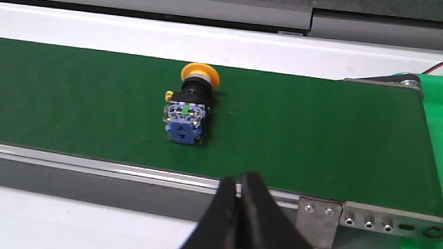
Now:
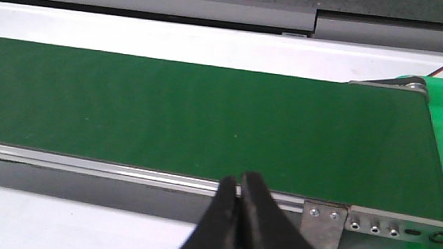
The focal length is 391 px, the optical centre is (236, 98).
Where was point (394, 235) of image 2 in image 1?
[388, 231]
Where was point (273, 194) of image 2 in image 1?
[271, 191]
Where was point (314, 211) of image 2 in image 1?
[309, 207]
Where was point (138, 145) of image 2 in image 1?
[136, 143]
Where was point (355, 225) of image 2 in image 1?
[349, 221]
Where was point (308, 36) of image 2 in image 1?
[304, 34]
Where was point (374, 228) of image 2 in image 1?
[369, 224]
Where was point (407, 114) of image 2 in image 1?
[402, 111]
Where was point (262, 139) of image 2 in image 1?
[258, 137]
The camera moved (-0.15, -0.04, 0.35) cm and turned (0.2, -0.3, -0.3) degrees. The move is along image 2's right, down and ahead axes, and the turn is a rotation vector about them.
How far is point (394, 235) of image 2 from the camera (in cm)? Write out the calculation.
Match in image 1: (388, 231)
Lens distortion: small
Corrected for the turn = (388, 231) rotated by (-0.2, 0.3, 0.3) degrees = (390, 234)
Disparity in x = 390 - 394 = -4 px, too small to triangulate
Depth ~ 29.9 cm
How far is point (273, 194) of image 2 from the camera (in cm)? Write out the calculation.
Match in image 1: (271, 191)
Lens distortion: small
Corrected for the turn = (271, 191) rotated by (-0.2, 0.3, 0.3) degrees = (273, 193)
Disparity in y = 193 - 194 = -1 px, too small to triangulate
Depth ~ 31.0 cm
